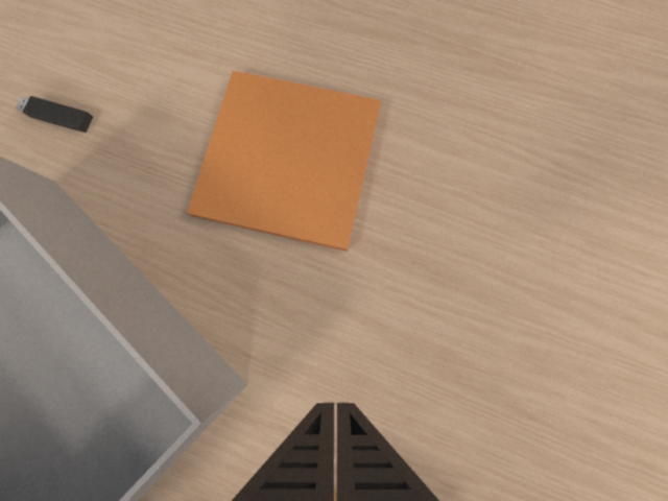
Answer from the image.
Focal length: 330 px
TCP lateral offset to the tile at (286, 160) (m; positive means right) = -0.027
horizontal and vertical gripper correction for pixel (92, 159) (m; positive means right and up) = (-0.140, +0.069)
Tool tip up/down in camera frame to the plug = up
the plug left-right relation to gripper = left
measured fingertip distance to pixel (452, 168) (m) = 0.156
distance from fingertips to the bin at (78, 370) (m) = 0.160
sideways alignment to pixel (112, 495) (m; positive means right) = -0.106
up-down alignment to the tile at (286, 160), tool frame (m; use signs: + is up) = +0.068
